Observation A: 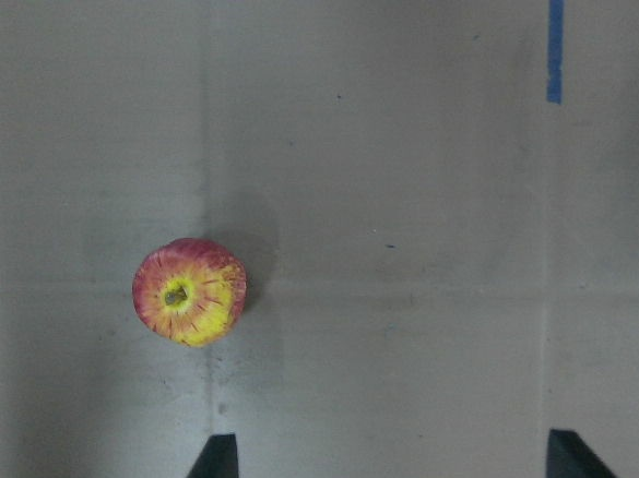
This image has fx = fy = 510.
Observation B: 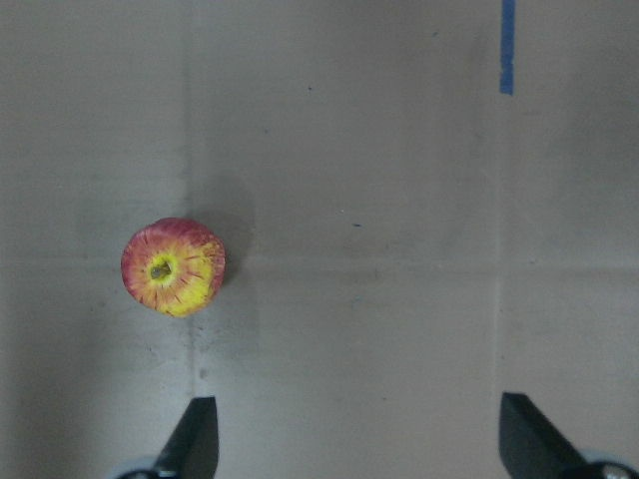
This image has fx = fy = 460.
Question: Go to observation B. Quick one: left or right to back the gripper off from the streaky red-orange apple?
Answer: right

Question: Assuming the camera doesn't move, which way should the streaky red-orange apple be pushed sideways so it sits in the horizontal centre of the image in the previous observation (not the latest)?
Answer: right

